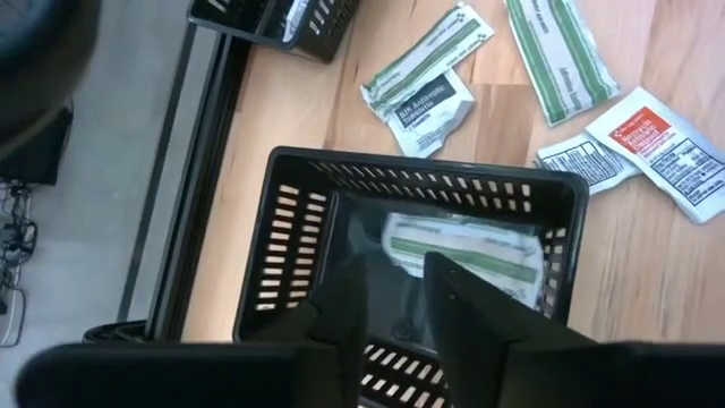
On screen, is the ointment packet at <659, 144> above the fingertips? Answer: yes
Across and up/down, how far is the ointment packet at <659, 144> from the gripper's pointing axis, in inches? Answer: right 4.9 in, then up 1.0 in
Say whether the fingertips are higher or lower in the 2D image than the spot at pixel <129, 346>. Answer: higher
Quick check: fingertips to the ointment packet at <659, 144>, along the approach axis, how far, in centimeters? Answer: 7.1 cm
